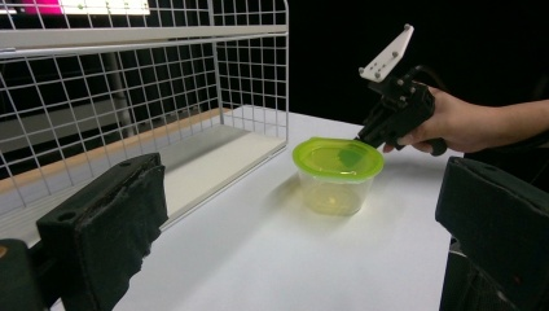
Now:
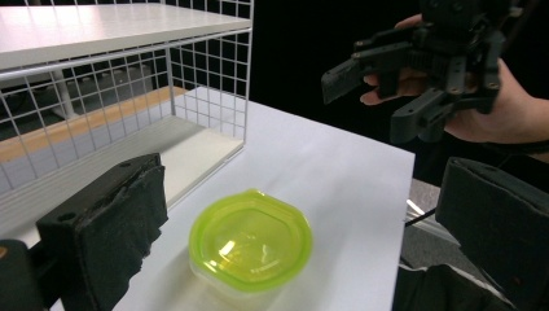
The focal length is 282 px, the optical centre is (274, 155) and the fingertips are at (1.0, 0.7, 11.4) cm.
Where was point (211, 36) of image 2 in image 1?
[252, 36]
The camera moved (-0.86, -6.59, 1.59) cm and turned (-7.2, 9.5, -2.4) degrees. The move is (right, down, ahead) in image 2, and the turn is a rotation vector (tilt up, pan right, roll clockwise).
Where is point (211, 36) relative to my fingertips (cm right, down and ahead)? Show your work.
Same point in image 1: (252, 36)
Lens distortion: small
With the camera's turn undone = (252, 36) rotated by (7.2, -9.5, 2.4) degrees = (207, -14)
Disparity in y = -14 - 36 = -50 px
Pixels from centre = -14 - 155 = -169 px
Depth = (focal length * move down - pixels from centre * move ahead) / disparity = (282 * (-6.59) - (-169) * 1.59) / (-50) = (-1858.38 - (-268.71)) / (-50) = -1589.67 / (-50) = 31.8 cm
Right of the camera = (x - centre x) * depth / focal length = (211 - 274) * 31.8 / 282 = -7.1 cm
Down from the camera = (y - centre y) * depth / focal length = (36 - 155) * 31.8 / 282 = -13.4 cm
Offset = (right, down, depth) - fingertips = (-7.1, -13.4, 31.8) - (1.0, 0.7, 11.4) = (-8.1, -14.1, 20.4) cm
Is that point where the fingertips would close? no
